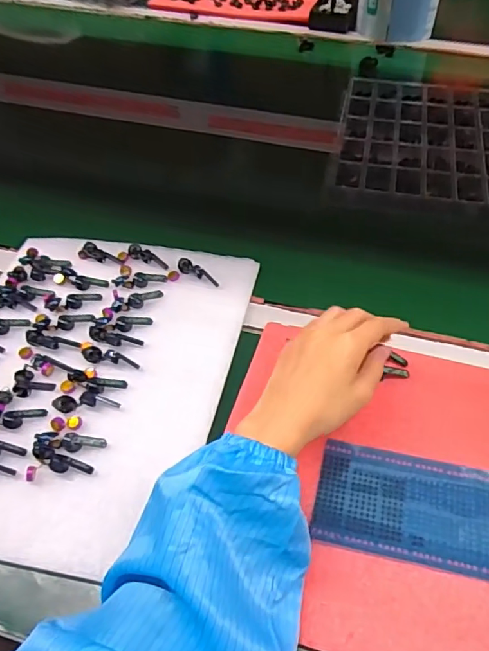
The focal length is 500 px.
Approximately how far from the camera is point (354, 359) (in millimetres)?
358

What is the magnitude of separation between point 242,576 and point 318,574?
0.229ft

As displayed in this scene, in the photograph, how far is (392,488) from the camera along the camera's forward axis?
15.30 inches

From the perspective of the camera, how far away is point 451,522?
0.369 meters

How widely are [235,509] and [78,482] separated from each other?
0.155 metres

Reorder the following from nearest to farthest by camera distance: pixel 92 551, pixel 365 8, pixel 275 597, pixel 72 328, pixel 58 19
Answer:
pixel 275 597 < pixel 92 551 < pixel 72 328 < pixel 365 8 < pixel 58 19

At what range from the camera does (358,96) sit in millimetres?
787

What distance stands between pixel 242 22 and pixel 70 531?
3.279 ft

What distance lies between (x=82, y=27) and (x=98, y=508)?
1167 mm

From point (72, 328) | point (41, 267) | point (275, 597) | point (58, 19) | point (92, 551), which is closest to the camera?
point (275, 597)

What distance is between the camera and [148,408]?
1.461 feet

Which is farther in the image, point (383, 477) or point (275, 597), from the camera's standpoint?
point (383, 477)

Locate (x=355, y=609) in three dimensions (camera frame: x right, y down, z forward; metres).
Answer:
(0.076, 0.194, 0.334)

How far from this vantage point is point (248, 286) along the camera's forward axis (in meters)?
0.542

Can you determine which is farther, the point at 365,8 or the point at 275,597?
the point at 365,8

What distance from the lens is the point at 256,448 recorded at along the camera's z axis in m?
0.328

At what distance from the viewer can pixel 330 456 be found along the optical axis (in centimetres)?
40.8

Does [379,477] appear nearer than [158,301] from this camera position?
Yes

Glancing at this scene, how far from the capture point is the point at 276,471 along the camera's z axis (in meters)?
0.318

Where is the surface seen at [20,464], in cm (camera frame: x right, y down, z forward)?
(-18.0, 11.3, 41.4)

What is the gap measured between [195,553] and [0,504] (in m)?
0.194

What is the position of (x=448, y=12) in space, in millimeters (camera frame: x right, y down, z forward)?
(501, -765, 1235)

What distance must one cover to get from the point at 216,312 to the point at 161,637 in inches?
11.71
